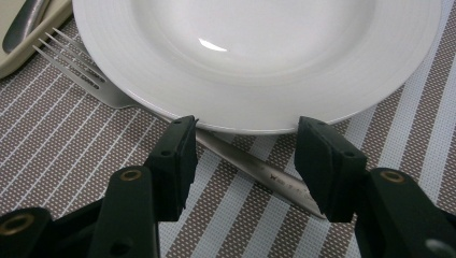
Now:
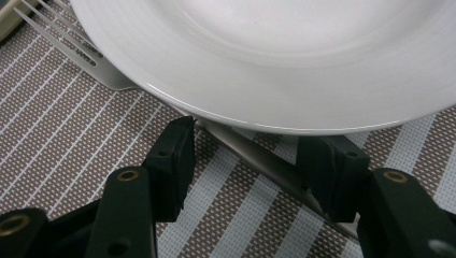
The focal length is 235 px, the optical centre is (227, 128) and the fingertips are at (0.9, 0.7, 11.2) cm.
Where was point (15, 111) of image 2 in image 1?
[29, 129]
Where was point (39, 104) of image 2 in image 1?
[50, 123]
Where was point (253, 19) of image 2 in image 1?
[226, 49]
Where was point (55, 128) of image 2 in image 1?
[65, 142]
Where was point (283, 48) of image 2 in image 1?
[253, 71]
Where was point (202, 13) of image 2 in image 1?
[186, 44]
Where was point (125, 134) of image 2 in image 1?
[126, 144]
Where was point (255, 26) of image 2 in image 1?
[229, 54]
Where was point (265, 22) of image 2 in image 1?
[236, 50]
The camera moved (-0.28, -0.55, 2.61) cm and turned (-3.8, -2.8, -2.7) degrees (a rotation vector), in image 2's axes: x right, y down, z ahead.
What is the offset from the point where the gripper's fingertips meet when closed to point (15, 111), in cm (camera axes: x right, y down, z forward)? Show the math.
Same point in image 1: (29, 129)
Lens distortion: small
With the camera's turn undone = (29, 129) rotated by (3.8, 2.8, 2.7) degrees = (48, 105)
Shift in x = 48 - 15 = 33 px
Pixels from centre = 48 - 227 = -179 px
Depth = (focal length * move right - pixels from centre * move ahead) / shift = (235 * (-0.28) - (-179) * 2.61) / 33 = (-65.8 - (-467.19)) / 33 = 401.39 / 33 = 12.2 cm
Right of the camera = (x - centre x) * depth / focal length = (15 - 227) * 12.2 / 235 = -11.0 cm
Down from the camera = (y - centre y) * depth / focal length = (111 - 128) * 12.2 / 235 = -0.9 cm
From the fingertips = (right, down, depth) - fingertips = (-11.0, -0.9, 12.2) - (0.9, 0.7, 11.2) = (-11.9, -1.6, 1.0) cm
Between the fingers? no
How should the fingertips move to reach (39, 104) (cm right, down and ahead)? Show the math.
Same point in image 1: (50, 123)
Lens distortion: small
With the camera's turn undone = (50, 123) rotated by (3.8, 2.8, 2.7) degrees = (67, 100)
Shift in x = 67 - 39 = 28 px
Pixels from centre = 67 - 227 = -160 px
Depth = (focal length * move right - pixels from centre * move ahead) / shift = (235 * (-0.28) - (-160) * 2.61) / 28 = (-65.8 - (-417.6)) / 28 = 351.8 / 28 = 12.6 cm
Right of the camera = (x - centre x) * depth / focal length = (39 - 227) * 12.6 / 235 = -10.1 cm
Down from the camera = (y - centre y) * depth / focal length = (104 - 128) * 12.6 / 235 = -1.3 cm
From the fingertips = (right, down, depth) - fingertips = (-10.1, -1.3, 12.6) - (0.9, 0.7, 11.2) = (-11.0, -2.0, 1.4) cm
Between the fingers? no
